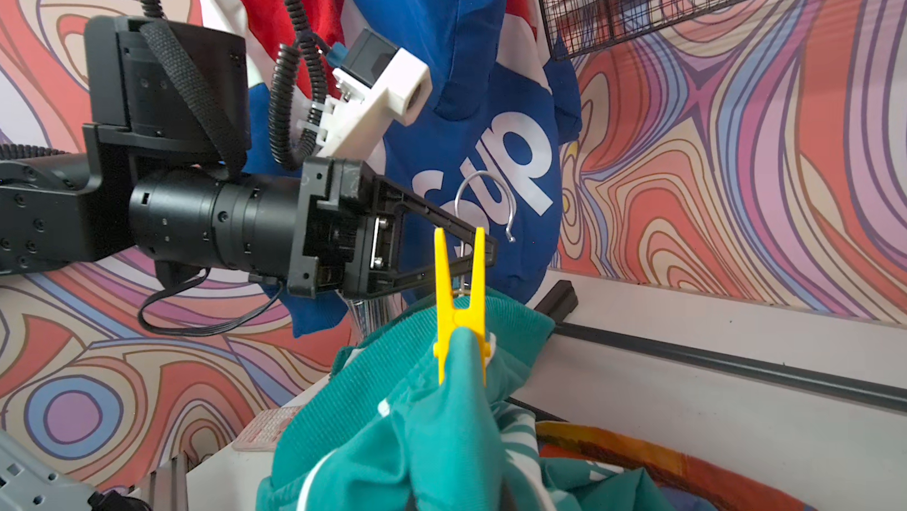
[INFO] lateral and vertical gripper move to the rainbow jacket at [662, 461]: right: 129 millimetres and down: 133 millimetres
[INFO] estimated depth of the rainbow jacket at [662, 461]: 235 millimetres
